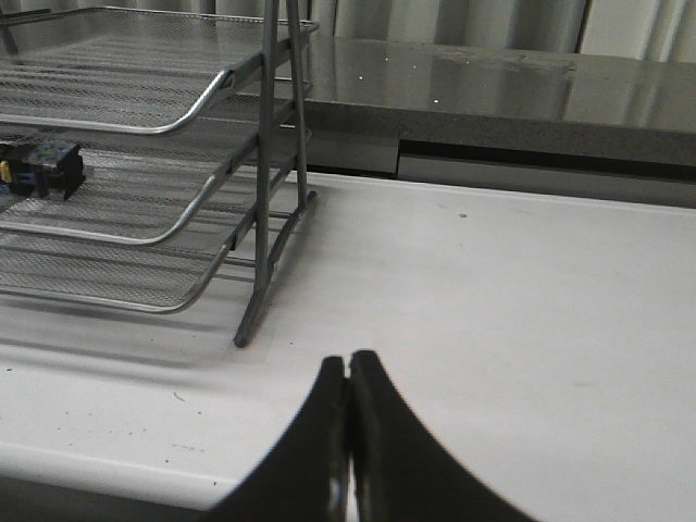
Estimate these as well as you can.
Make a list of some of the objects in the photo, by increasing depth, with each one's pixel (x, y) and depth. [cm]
black plastic object: [25, 169]; 35.4 cm
metal mesh tray rack: [103, 69]; 44.8 cm

